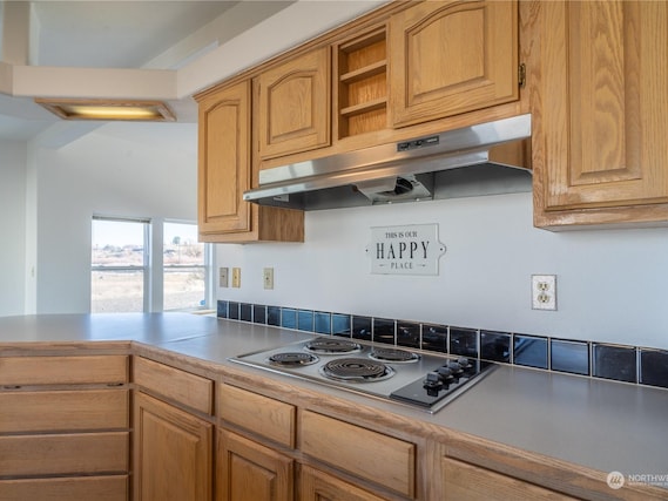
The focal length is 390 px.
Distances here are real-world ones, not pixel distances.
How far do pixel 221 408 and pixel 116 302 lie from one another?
3831mm

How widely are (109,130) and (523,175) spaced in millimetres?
4227

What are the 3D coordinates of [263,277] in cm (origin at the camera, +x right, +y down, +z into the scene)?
(-38, 15, 210)

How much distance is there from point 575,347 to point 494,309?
26 centimetres

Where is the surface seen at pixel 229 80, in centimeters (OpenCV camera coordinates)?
(-50, -80, 182)

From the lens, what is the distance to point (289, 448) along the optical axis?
1.12 meters

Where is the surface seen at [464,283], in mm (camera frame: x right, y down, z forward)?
(474, 120, 1446)

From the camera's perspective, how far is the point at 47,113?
2159 millimetres

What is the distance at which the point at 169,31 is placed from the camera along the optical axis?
7.30ft

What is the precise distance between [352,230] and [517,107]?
84 centimetres

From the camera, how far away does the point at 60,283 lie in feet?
12.8

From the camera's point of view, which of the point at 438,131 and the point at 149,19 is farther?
the point at 149,19

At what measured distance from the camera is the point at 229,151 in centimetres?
183

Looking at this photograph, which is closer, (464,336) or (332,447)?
(332,447)

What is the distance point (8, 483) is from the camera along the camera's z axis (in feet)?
5.26

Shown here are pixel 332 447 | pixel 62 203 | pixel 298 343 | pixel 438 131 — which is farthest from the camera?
pixel 62 203

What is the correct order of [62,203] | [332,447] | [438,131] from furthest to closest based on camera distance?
[62,203], [438,131], [332,447]

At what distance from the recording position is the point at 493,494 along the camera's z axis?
0.79m

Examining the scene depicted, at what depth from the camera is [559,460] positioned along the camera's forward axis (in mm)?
723

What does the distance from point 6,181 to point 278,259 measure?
12.5 ft

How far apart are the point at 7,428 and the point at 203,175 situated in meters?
1.39

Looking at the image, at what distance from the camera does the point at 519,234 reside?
1327 mm

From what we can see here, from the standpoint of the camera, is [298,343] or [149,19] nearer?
[298,343]
